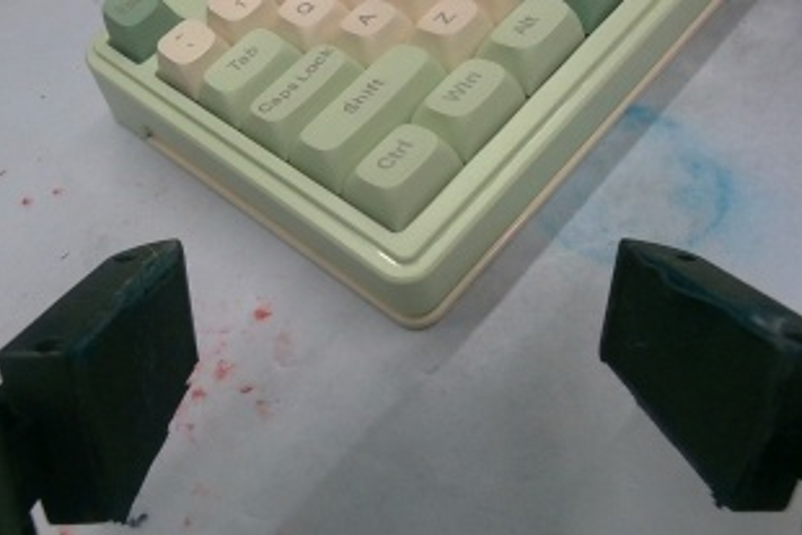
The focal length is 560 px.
Would you mind estimating how wide the Ctrl key at [399, 179] is?
A: 0.022 m
B: 0.037 m
A: 0.022 m
